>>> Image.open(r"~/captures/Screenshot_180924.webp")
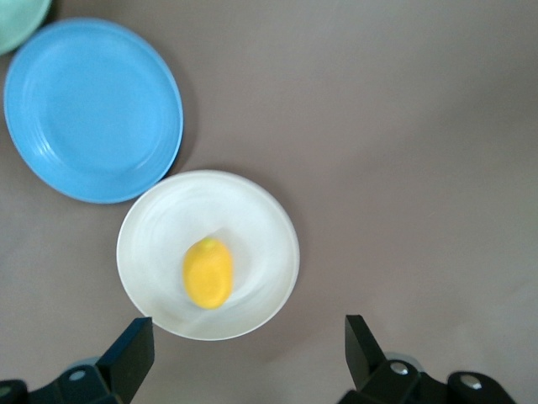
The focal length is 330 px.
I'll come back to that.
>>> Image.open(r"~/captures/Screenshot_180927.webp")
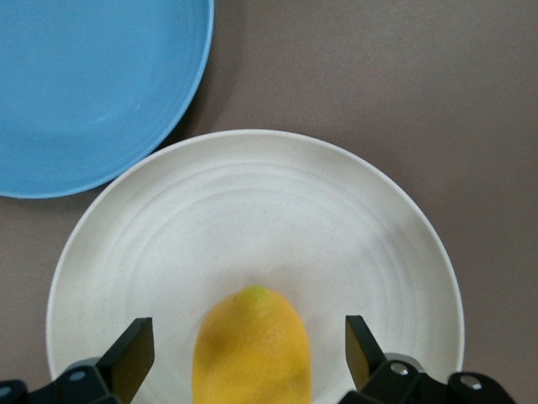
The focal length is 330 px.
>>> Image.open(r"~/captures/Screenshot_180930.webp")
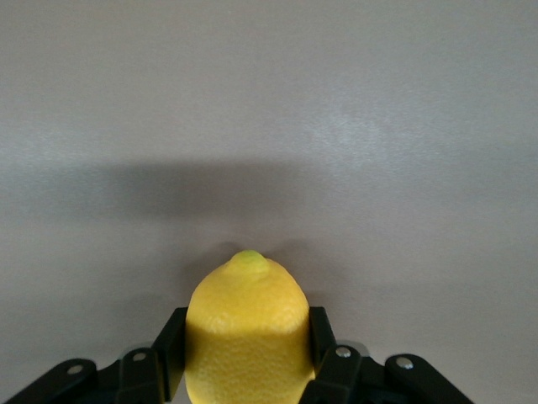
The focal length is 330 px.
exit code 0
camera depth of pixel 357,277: 172 mm
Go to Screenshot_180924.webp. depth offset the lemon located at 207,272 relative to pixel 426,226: -58 mm
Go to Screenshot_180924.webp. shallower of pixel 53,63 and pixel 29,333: pixel 53,63
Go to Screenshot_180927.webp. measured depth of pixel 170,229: 188 mm
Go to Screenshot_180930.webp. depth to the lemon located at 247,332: 129 mm
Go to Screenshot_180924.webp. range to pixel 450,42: 378 mm
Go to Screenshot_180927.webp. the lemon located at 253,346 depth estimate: 148 mm
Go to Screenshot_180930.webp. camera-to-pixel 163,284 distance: 174 mm
